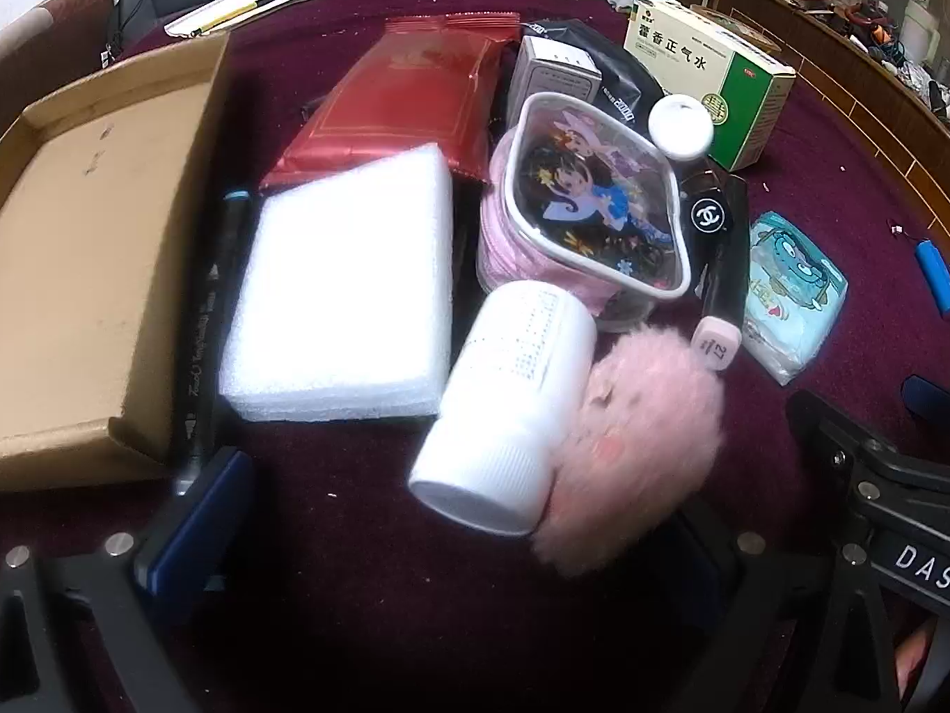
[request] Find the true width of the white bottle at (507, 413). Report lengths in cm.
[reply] 3.0 centimeters or so.
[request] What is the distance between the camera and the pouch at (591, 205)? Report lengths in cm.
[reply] Approximately 12.8 centimeters.
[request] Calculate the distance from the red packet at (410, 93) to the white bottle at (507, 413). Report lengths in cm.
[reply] 13.5 centimeters
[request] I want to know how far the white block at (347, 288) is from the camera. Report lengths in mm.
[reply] That's 114 millimeters.
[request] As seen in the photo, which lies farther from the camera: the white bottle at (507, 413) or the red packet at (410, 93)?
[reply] the red packet
